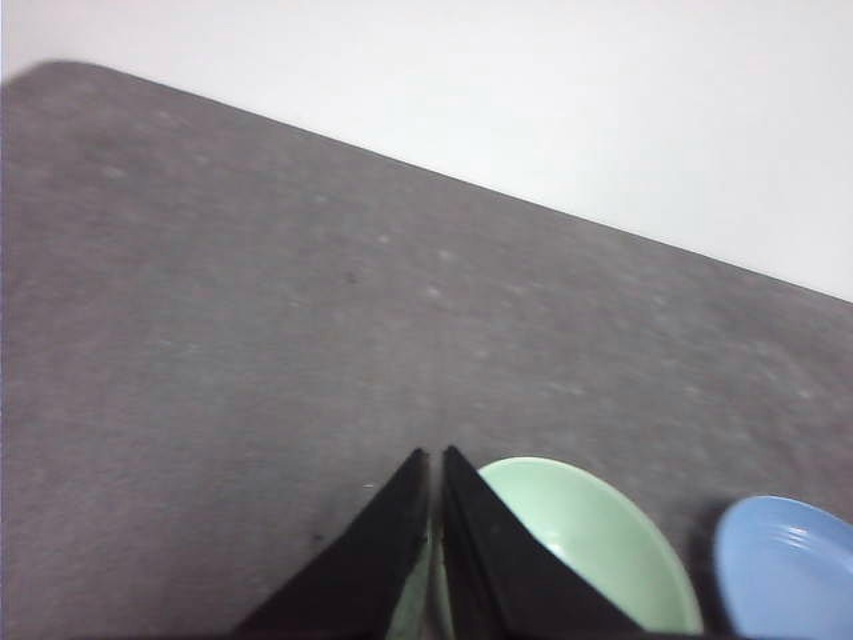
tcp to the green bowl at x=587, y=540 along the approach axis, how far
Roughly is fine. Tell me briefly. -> Roughly 7 in.
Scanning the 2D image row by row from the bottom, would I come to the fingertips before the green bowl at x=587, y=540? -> No.
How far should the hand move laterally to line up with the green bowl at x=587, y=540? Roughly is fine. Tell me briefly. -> About 3 in right.
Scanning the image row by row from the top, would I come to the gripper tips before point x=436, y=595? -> Yes.
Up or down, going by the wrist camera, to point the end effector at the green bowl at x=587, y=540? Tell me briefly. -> Looks like down.
